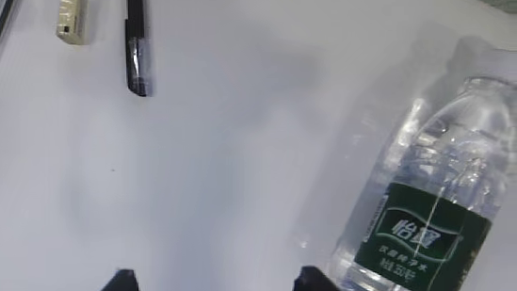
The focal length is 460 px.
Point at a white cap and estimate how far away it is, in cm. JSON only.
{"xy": [496, 63], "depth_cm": 26.7}
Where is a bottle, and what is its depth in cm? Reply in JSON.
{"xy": [405, 270], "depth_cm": 25.6}
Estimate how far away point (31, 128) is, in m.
0.315
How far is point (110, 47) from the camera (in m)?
0.313
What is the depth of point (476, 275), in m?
0.312
